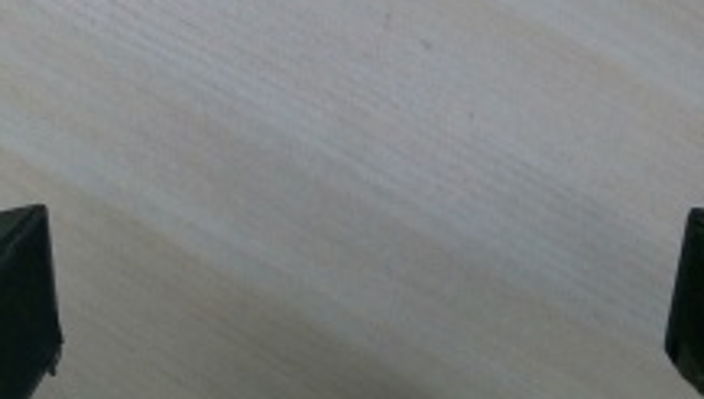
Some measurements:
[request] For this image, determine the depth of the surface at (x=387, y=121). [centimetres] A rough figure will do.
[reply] 15
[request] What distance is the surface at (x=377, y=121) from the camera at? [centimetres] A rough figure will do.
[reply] 15
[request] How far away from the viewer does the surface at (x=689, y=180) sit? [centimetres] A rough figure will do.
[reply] 16
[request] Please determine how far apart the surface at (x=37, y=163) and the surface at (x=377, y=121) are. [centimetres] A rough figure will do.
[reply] 7
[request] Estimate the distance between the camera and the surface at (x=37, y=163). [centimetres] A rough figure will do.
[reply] 14
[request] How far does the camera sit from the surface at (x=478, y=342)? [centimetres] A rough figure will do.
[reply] 14
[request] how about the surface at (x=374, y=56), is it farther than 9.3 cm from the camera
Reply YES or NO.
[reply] YES
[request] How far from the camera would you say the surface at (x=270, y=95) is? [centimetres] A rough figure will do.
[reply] 15
